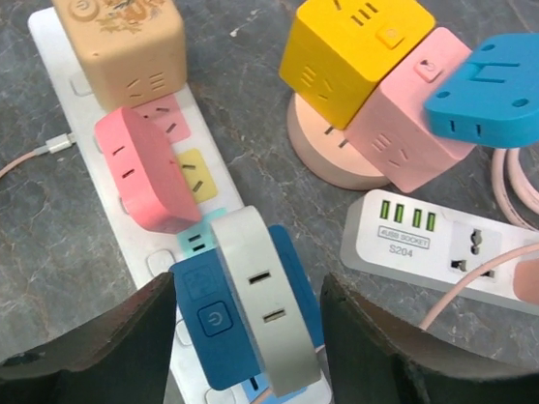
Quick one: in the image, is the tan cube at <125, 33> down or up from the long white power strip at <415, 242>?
up
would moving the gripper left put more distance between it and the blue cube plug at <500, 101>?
yes
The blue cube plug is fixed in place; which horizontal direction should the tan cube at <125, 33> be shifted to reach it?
right
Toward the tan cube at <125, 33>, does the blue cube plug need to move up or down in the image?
up
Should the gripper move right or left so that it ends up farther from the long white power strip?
left
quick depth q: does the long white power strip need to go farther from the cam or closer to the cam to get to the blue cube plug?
closer
